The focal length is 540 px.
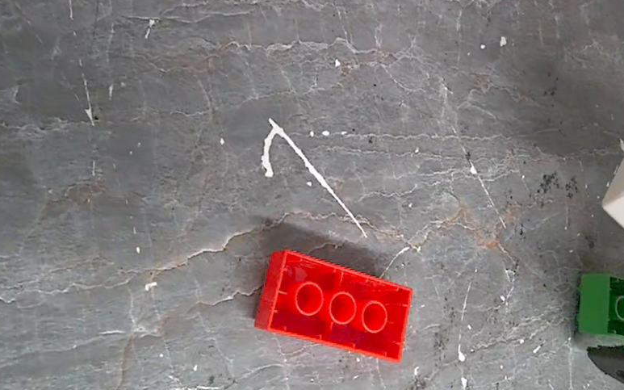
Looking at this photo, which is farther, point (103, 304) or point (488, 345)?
point (488, 345)

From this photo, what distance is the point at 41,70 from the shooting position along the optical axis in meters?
0.218

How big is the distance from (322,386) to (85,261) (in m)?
0.113

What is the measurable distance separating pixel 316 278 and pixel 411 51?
0.421 ft

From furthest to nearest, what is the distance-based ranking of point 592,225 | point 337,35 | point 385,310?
point 592,225
point 337,35
point 385,310

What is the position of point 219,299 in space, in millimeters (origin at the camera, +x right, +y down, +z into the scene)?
(-38, 42, 232)

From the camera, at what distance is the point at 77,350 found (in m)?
0.209

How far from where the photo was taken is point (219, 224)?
23.6 centimetres

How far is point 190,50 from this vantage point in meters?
0.242

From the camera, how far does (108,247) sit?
21.8 cm

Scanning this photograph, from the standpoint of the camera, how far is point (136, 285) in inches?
8.67

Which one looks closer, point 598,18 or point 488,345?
point 488,345

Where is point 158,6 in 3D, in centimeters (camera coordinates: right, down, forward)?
(-6.5, -7.5, 23.9)

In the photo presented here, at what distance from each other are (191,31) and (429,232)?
14.6cm

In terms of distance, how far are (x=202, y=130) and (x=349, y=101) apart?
7.5cm

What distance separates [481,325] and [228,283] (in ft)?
0.453

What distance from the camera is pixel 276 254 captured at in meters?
0.228

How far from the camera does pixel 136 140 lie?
0.748 feet

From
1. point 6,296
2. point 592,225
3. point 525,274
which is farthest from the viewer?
point 592,225

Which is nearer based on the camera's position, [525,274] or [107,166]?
[107,166]

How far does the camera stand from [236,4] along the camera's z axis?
0.831ft

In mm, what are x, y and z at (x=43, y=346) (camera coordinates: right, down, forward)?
(-99, 53, 205)

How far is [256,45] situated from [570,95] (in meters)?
0.201
